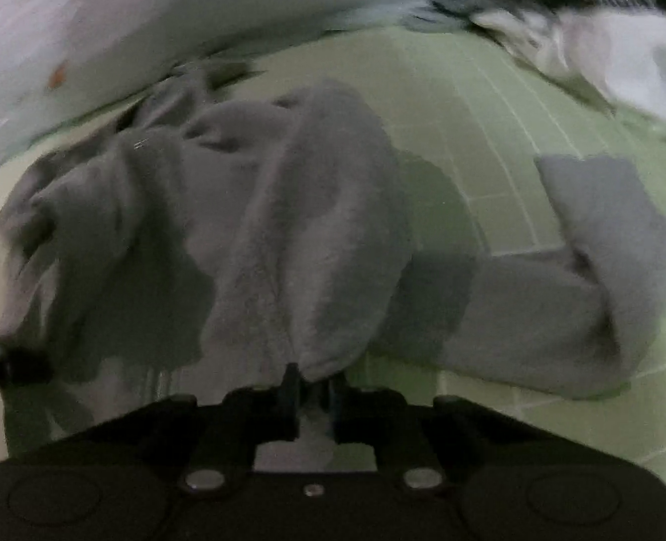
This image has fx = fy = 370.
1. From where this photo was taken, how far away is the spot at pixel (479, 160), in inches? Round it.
9in
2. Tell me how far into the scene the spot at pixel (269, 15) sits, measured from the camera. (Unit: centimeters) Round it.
42cm
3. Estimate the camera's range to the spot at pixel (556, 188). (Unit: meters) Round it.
0.21m
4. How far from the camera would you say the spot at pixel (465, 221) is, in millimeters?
213mm
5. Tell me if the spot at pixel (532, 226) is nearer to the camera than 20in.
Yep
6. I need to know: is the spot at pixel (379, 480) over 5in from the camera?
Nope
